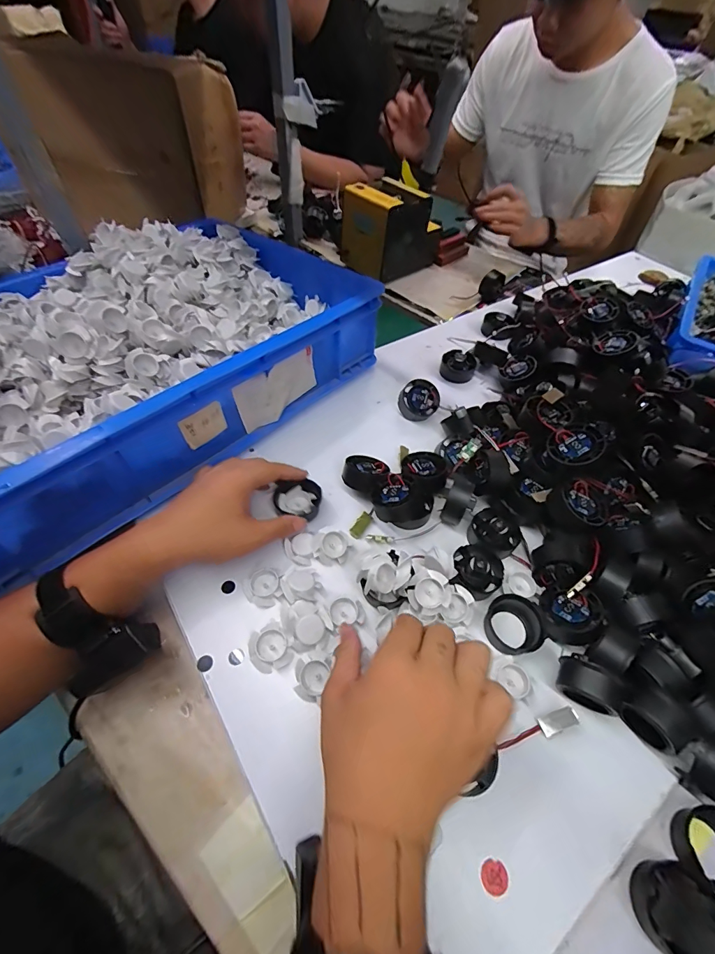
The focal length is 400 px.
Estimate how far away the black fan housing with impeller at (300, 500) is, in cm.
44.4
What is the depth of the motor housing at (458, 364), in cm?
62.1
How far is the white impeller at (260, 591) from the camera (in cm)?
39.8
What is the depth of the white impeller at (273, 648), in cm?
36.4
